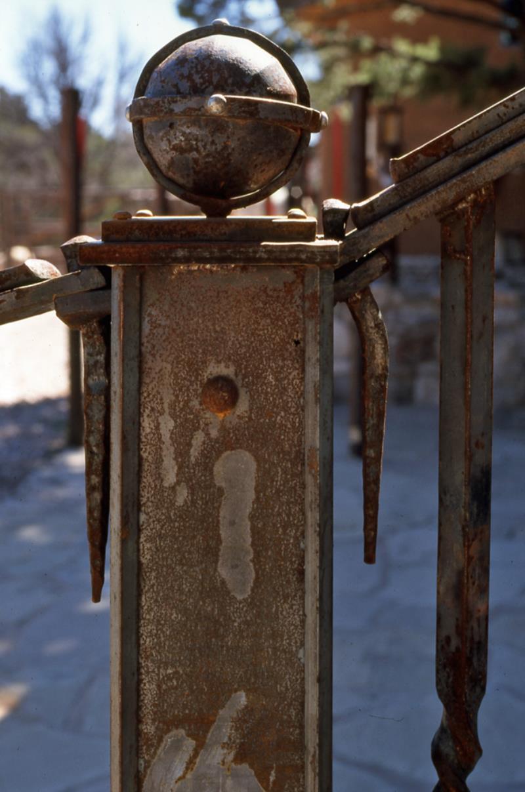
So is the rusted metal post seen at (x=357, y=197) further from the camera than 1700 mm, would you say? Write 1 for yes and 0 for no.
1
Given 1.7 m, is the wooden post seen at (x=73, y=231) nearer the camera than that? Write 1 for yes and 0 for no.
0
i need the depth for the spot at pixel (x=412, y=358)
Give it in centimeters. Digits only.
520
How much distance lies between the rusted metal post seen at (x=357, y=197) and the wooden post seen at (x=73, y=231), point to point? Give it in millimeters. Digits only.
830
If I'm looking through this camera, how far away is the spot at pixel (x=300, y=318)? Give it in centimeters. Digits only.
132
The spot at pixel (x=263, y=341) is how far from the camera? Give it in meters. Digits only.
1.32
